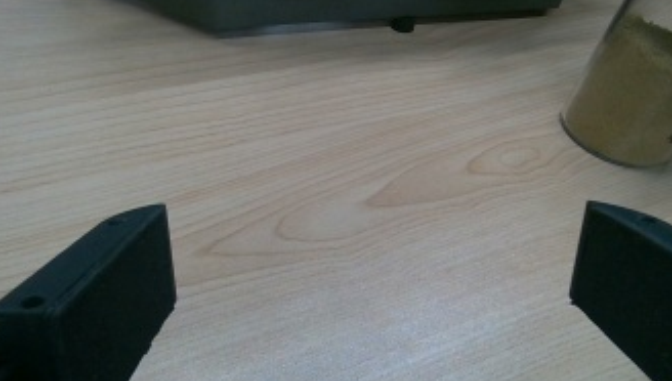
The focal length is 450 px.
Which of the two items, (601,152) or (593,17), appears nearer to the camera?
(601,152)

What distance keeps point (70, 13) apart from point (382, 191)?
0.223 metres

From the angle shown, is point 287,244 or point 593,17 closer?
point 287,244

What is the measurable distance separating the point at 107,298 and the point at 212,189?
12.4 centimetres

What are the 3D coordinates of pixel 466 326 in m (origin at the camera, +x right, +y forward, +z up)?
(0.047, 0.160, -0.049)

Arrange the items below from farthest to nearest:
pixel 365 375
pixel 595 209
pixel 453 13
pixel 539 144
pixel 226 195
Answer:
pixel 453 13, pixel 539 144, pixel 226 195, pixel 365 375, pixel 595 209

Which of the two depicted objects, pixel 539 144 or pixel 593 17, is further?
pixel 593 17

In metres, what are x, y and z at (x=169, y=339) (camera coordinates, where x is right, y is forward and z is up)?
(-0.055, 0.145, -0.049)

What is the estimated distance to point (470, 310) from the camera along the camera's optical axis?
0.541ft

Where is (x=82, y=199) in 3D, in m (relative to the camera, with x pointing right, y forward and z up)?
(-0.104, 0.179, -0.004)

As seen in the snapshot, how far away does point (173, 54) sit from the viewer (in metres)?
0.251

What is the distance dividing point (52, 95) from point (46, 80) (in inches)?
0.51

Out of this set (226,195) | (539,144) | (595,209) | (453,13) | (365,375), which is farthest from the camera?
(453,13)

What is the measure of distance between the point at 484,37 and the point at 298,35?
0.124 meters

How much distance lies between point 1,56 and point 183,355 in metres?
0.202

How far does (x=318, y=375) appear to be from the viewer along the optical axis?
14.3 centimetres

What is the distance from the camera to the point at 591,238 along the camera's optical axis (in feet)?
0.308

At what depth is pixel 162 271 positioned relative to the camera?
3.42 inches

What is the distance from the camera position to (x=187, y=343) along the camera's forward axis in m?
0.145

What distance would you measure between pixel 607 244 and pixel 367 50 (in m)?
0.210

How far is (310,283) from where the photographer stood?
16.5 cm

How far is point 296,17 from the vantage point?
10.23 inches

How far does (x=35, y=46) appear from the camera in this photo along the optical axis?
0.796 feet
